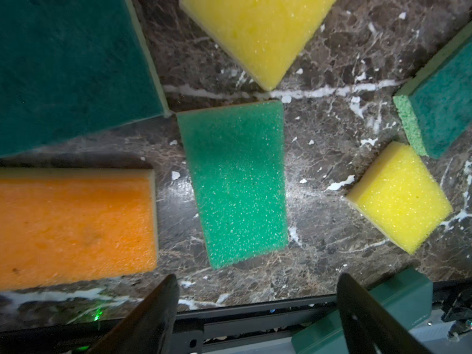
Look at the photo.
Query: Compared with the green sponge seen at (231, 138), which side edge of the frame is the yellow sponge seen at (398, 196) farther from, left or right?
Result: left
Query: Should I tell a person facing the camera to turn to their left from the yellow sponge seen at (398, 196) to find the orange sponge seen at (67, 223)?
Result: no
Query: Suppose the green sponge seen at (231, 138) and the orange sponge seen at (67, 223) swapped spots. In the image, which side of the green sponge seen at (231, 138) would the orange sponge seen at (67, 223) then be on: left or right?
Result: right
